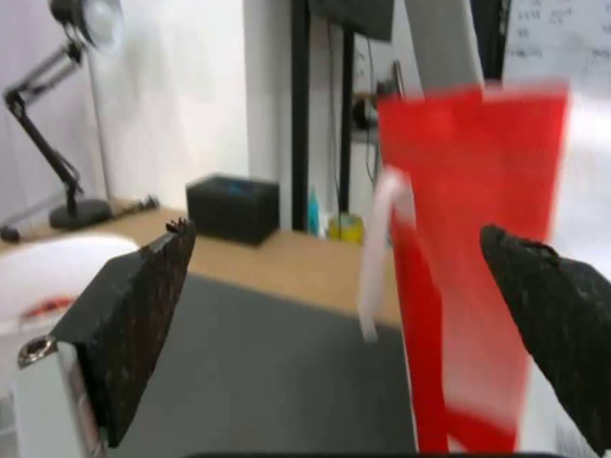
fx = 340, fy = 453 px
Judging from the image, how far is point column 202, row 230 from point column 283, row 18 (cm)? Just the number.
51.1

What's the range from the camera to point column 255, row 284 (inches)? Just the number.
25.9

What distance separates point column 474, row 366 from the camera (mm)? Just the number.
203

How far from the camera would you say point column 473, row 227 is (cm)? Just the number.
18.7

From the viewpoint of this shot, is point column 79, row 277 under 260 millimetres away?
No

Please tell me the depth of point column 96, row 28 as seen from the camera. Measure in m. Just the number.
0.773

